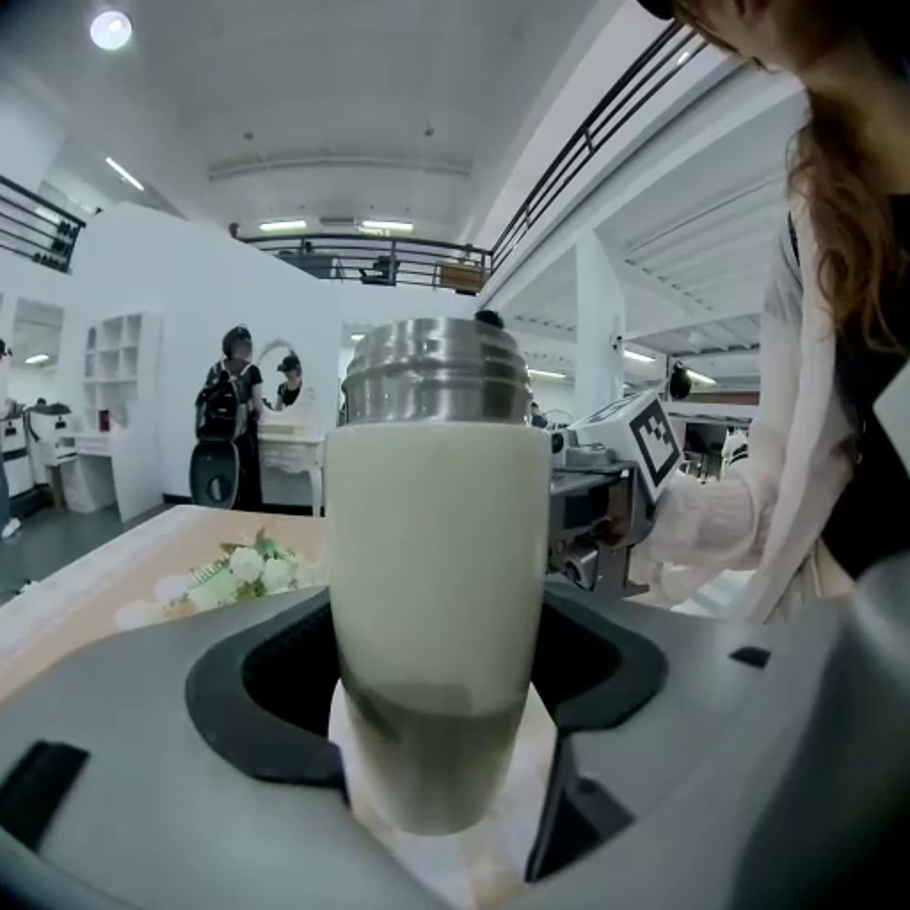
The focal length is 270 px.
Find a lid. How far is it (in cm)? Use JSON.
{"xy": [413, 370], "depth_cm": 8.2}
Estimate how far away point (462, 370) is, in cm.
8.3
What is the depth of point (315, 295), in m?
2.156
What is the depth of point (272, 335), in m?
2.070
